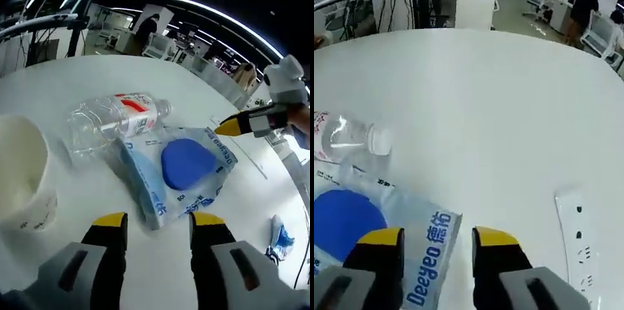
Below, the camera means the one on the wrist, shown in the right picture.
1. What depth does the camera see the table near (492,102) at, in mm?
~261 millimetres
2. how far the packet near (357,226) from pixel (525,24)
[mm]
~3870 millimetres
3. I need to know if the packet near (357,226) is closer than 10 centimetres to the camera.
no
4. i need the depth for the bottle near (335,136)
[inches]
~5.6 inches
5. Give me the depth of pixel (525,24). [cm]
~271.0 centimetres
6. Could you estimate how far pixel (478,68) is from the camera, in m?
~0.302 metres
